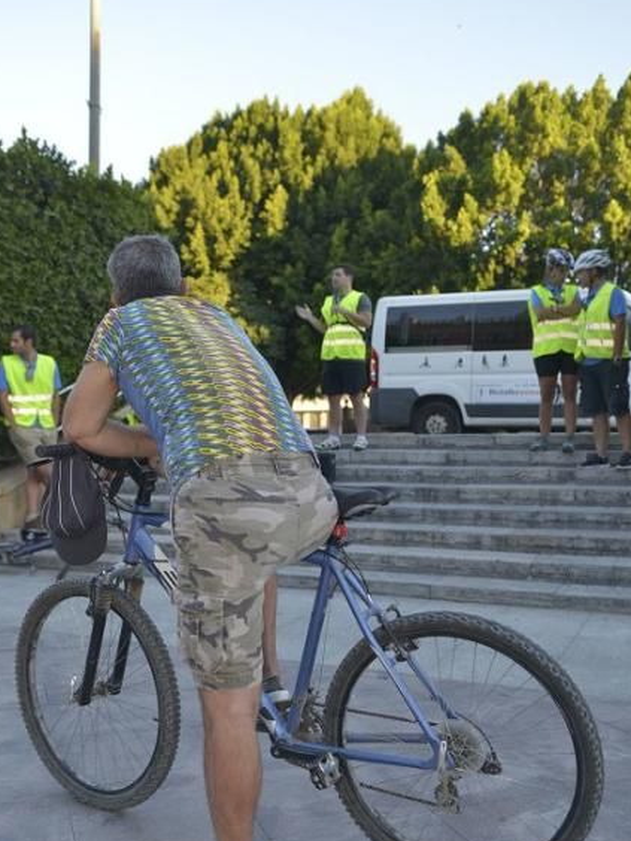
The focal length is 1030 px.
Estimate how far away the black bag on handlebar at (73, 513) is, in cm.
299.6
